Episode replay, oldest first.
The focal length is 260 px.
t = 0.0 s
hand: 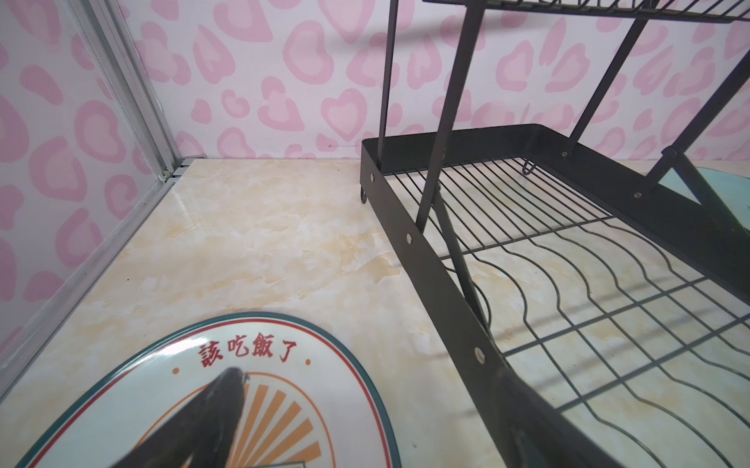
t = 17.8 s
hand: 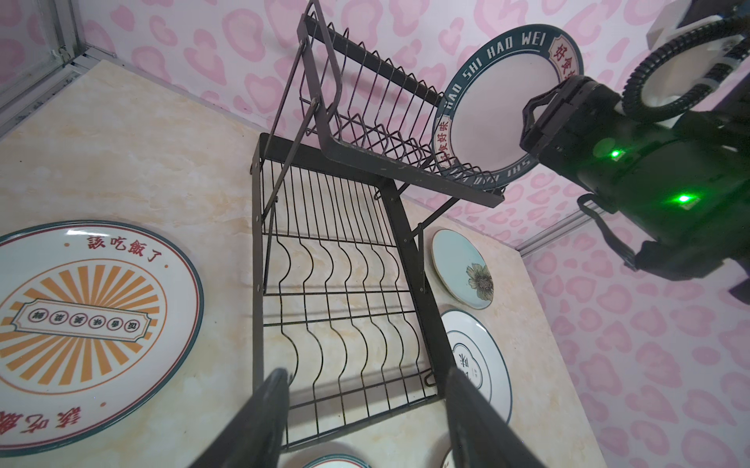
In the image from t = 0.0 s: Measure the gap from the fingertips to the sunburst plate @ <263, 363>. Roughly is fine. 13 cm
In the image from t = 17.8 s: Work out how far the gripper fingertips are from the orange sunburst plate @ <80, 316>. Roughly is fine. 33 cm
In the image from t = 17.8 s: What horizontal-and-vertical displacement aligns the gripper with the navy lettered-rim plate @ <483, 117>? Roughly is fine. 15 cm right, 6 cm up
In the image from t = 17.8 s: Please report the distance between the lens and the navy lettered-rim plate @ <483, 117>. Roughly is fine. 33 cm
